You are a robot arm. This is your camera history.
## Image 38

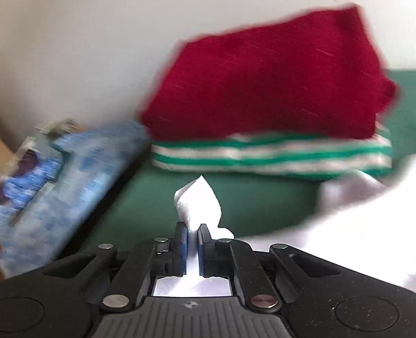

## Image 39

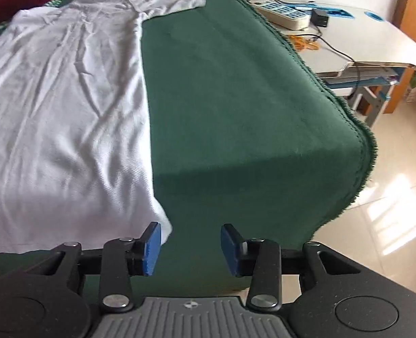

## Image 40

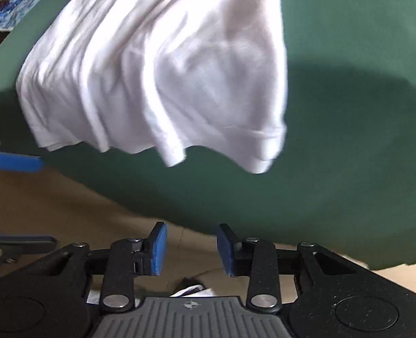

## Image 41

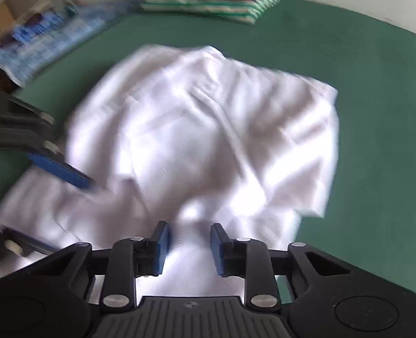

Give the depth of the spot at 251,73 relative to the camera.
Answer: 21.8 cm
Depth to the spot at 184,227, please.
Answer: 14.9 cm
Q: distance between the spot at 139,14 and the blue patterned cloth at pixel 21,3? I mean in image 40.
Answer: 84.7 cm
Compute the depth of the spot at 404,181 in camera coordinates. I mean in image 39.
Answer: 105.5 cm
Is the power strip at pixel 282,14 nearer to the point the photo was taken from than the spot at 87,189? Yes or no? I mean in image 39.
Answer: no
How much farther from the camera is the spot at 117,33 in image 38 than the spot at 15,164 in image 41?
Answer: 21.7 cm
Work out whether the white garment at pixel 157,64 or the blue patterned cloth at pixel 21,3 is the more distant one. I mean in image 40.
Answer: the blue patterned cloth
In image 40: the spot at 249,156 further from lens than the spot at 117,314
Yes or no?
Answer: yes
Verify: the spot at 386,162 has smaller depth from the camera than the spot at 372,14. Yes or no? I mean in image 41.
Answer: yes
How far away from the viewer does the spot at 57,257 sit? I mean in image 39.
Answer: 7.3 cm
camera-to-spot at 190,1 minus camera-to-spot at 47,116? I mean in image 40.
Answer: -3.6 cm
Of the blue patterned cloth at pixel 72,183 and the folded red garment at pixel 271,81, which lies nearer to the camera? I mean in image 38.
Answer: the folded red garment
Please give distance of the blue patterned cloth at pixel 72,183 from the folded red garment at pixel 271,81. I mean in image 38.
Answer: 51.3 cm
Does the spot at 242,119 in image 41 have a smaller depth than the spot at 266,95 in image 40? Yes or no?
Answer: no
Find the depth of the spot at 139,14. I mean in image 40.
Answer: 18.3 cm
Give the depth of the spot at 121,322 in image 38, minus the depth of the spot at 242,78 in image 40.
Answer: -8.0 cm
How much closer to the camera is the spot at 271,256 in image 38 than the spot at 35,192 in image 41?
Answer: 11.0 cm
